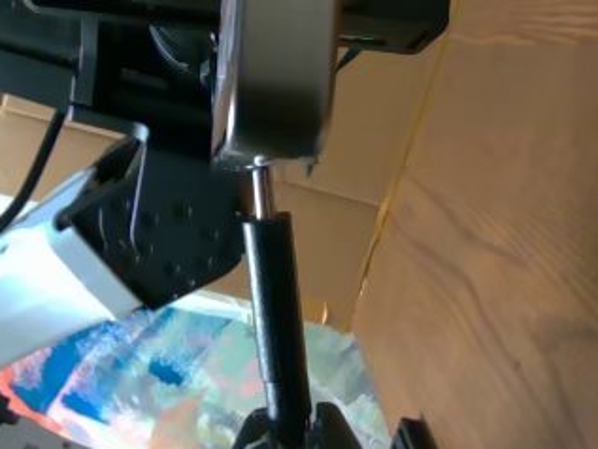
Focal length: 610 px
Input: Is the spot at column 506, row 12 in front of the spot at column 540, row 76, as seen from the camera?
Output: no
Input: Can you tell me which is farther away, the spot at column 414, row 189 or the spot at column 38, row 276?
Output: spot at column 414, row 189
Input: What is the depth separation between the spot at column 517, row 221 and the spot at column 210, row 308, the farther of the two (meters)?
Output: 0.419
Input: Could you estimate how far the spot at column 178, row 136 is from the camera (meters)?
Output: 0.239
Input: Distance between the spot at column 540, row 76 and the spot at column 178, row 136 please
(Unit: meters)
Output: 0.437
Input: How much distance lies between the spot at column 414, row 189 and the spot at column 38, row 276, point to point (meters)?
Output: 0.640
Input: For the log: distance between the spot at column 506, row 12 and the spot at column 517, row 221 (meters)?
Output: 0.276
